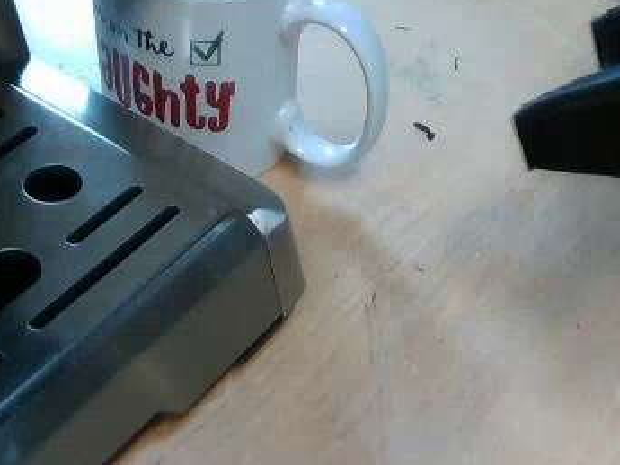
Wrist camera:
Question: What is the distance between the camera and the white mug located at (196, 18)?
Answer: 39.9 centimetres

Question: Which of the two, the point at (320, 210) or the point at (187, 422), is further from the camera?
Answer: the point at (320, 210)

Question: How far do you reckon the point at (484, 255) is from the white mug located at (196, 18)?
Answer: 14.8 centimetres

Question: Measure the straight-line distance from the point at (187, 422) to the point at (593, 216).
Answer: 20.2 centimetres

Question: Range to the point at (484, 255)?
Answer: 44.6 centimetres

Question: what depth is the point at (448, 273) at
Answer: 43.7 centimetres

